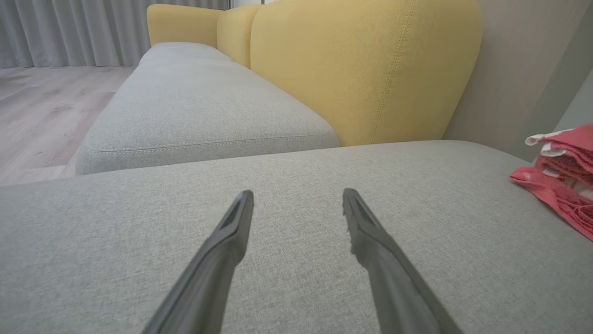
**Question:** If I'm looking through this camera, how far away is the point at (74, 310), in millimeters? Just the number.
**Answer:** 124

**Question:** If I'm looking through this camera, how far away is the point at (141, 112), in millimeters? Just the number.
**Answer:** 462

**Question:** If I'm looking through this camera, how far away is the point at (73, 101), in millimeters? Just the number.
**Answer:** 1534

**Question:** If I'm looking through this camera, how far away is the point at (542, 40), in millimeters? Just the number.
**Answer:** 462

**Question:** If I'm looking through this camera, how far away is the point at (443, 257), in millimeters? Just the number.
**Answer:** 184

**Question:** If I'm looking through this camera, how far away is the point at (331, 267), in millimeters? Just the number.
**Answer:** 165

